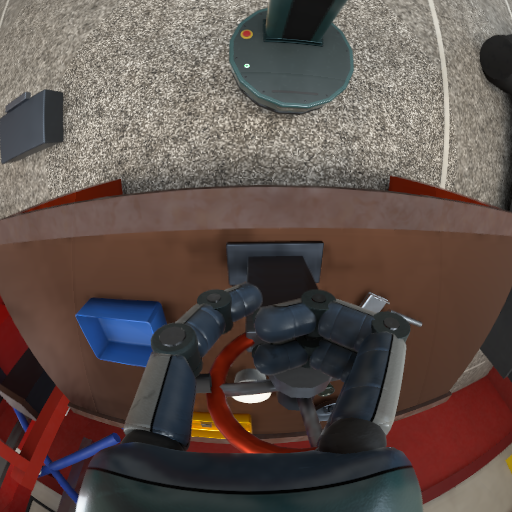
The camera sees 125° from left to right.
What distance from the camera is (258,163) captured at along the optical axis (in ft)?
3.623

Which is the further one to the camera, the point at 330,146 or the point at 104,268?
the point at 330,146

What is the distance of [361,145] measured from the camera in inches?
41.67

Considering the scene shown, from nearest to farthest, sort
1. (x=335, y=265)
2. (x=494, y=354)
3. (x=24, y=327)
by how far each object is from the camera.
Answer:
(x=335, y=265) → (x=24, y=327) → (x=494, y=354)

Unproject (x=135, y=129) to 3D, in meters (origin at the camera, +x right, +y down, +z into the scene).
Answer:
(-0.636, -0.668, 0.996)

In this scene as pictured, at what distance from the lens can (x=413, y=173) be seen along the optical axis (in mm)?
1110

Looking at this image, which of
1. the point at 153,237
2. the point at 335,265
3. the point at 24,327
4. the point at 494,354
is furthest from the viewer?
the point at 494,354

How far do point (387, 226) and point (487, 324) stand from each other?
2.240 ft

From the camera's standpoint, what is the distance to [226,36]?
80.5cm

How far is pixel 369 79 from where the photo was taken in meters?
0.896

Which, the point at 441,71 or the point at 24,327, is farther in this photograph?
the point at 441,71

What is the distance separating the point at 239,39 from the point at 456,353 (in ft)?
4.682

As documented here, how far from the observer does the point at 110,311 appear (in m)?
0.372

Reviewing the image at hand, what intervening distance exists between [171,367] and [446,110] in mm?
1764

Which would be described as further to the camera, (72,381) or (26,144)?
(26,144)

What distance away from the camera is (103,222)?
32.7cm

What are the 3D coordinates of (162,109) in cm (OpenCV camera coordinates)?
(-47.6, -74.6, 96.4)

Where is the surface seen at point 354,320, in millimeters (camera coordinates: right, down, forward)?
(33, 22, 72)

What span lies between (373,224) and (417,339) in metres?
0.393

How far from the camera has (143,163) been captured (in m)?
1.078

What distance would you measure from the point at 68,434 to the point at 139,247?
392.4 centimetres

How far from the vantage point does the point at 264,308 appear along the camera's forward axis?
0.266ft

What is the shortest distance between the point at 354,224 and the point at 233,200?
0.187m
